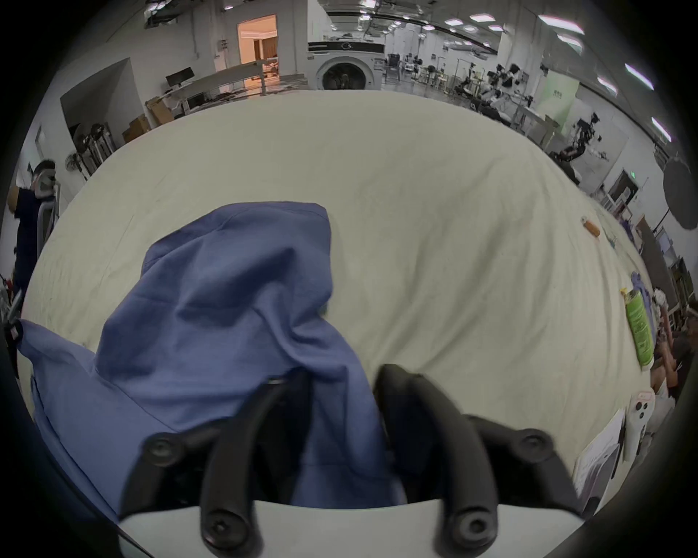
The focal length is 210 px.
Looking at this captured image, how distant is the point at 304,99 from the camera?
0.363 metres
